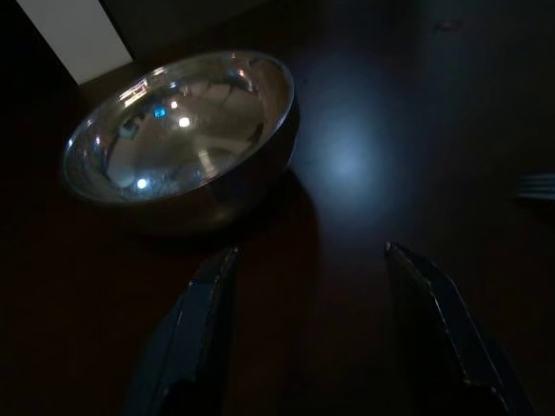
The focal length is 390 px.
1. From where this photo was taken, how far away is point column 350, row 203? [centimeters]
24.5 cm
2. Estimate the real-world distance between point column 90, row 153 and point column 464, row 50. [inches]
12.4 in
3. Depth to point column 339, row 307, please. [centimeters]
19.2 cm
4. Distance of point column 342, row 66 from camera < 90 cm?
Yes
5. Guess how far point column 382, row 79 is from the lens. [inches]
13.5 in
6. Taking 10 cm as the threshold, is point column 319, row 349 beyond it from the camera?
Yes
